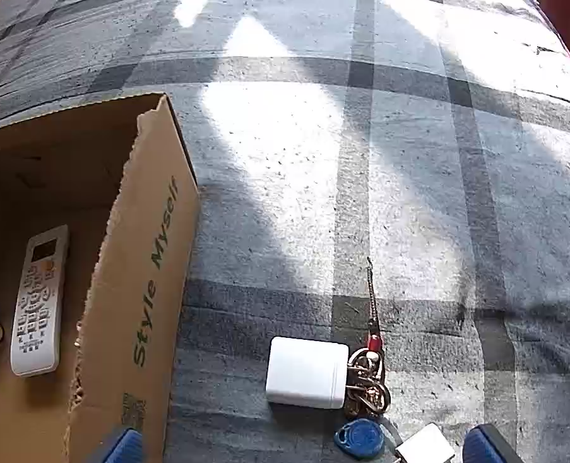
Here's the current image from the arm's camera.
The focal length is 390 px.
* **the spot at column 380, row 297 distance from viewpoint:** 0.274 metres
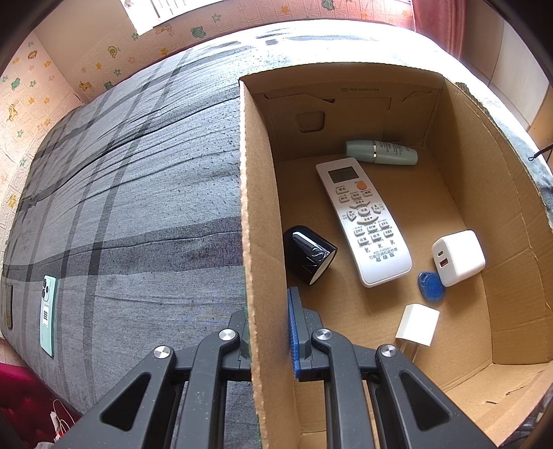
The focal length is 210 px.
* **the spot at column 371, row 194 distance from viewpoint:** 0.178 metres
